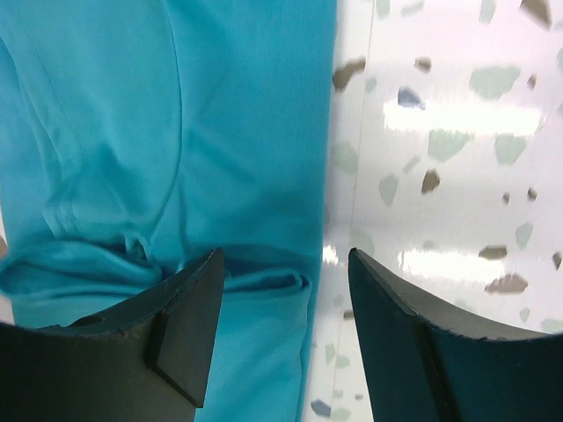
Taken left-right from the claw, the teal cloth at (164,123) is located 6.4 centimetres to the left.
Projected onto the approach axis, the distance from the fingertips to the teal cloth at (164,123) comes to 7.3 centimetres.
